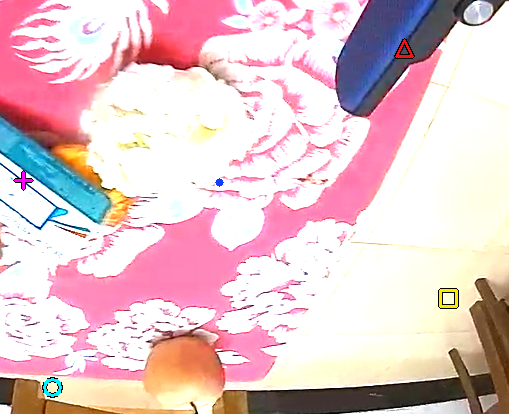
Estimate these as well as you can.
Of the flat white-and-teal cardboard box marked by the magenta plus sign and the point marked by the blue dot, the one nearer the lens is the flat white-and-teal cardboard box marked by the magenta plus sign.
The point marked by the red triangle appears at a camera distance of 0.09 metres.
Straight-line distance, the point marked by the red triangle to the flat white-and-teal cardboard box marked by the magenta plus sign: 0.17 metres.
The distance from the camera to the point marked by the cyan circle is 1.68 metres.
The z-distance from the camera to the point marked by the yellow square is 1.59 metres.
